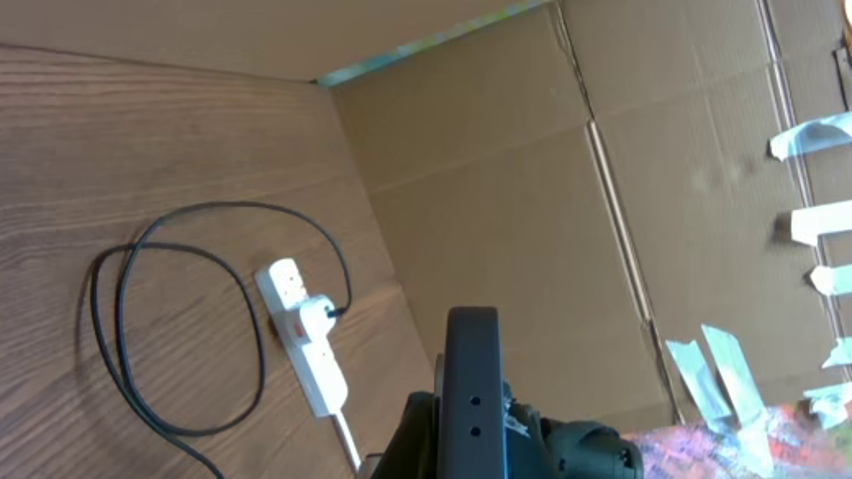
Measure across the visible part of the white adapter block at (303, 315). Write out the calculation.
True size ~ 21.0 cm
Edges: (279, 260), (343, 405)
Size in the image = sqrt((343 - 279)**2 + (405 - 260)**2) = 158 px
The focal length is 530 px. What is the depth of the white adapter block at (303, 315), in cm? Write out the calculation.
Depth = focal length * true size / size in the image = 530 * 21.0 / 158 = 70.4 cm
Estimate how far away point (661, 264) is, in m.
0.946
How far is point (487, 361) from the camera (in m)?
0.072
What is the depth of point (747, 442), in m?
0.990
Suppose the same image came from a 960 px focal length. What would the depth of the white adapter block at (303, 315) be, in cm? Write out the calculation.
Depth = focal length * true size / size in the image = 960 * 21.0 / 158 = 127.6 cm
